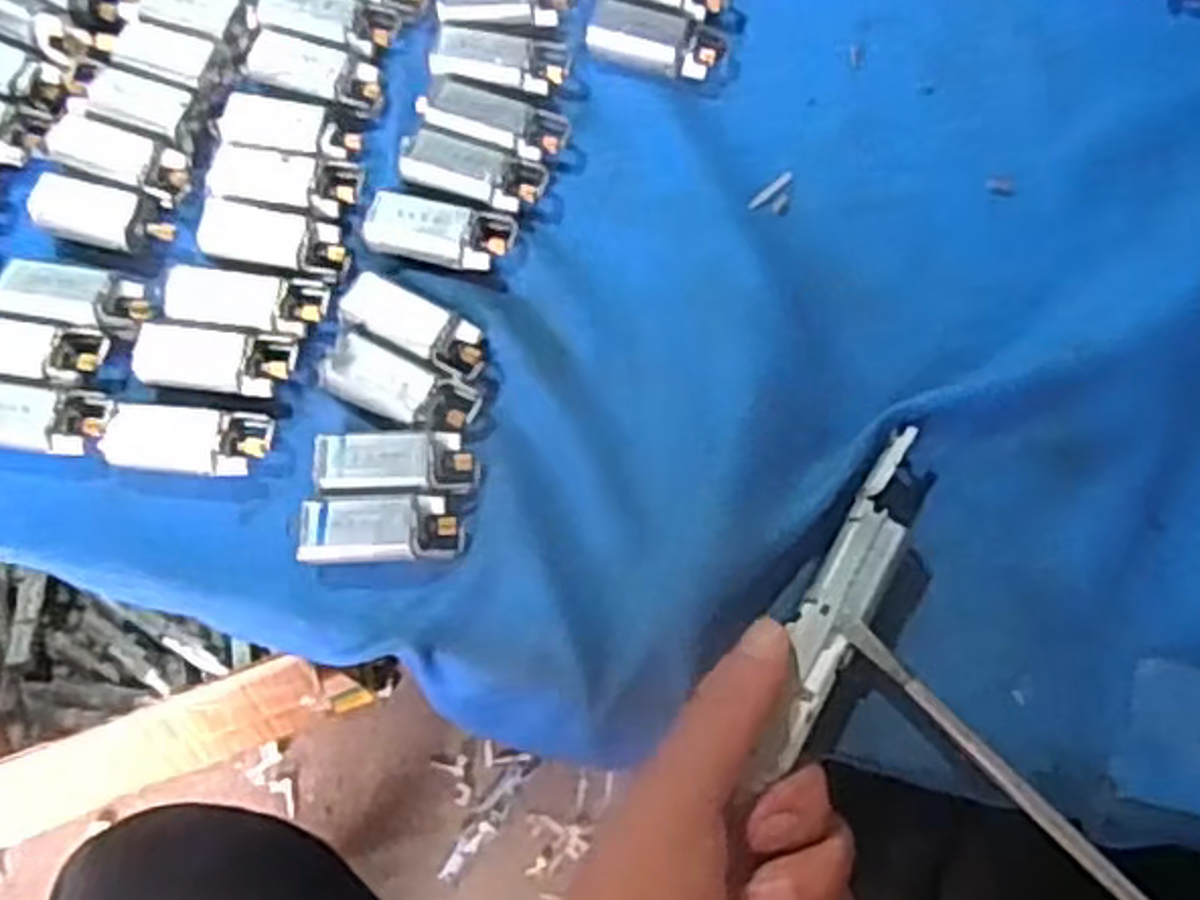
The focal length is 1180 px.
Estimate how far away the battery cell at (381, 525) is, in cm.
34.7
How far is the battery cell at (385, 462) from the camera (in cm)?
35.3
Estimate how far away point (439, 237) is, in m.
0.37
